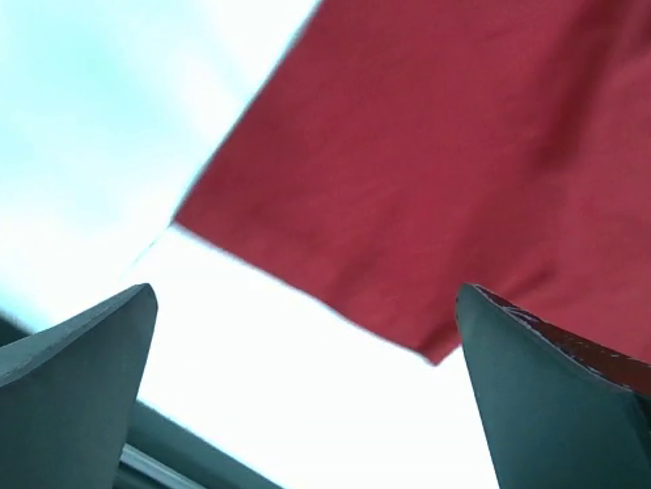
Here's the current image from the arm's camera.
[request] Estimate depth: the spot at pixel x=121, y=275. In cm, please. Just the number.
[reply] 24.2
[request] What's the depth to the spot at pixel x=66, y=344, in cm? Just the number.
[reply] 9.6
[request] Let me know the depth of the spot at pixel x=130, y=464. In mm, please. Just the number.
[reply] 273
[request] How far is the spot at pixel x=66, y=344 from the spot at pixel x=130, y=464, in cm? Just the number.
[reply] 21.2
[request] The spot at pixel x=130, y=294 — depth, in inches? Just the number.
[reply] 5.1
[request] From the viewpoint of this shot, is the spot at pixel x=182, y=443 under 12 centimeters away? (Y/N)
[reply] N
